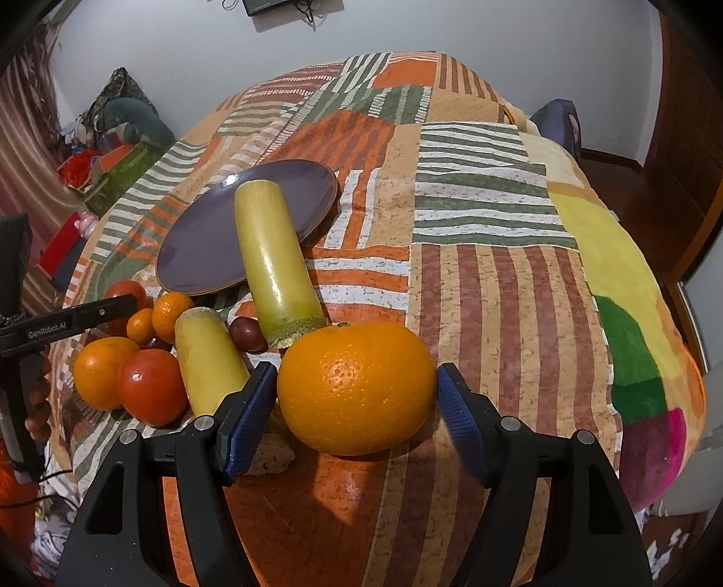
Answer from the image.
The z-distance from the camera to the spot at column 200, row 155 is 40.5 centimeters.
The distance of the spot at column 197, row 336 from the spot at column 137, row 417 is about 6.6 centimeters.
The camera sees the spot at column 436, row 163 at a depth of 23.5 centimeters.
The segment joining the spot at column 436, row 163 and the spot at column 485, row 353 has a length of 18.9 centimeters.
As far as I can tell, the spot at column 485, row 353 is 13.1 centimeters from the camera.
The Euclidean distance from the spot at column 170, row 319 to the spot at column 499, row 442 measures 19.2 centimeters.
Looking at the spot at column 170, row 319 and the spot at column 137, row 417, the one further back is the spot at column 170, row 319.
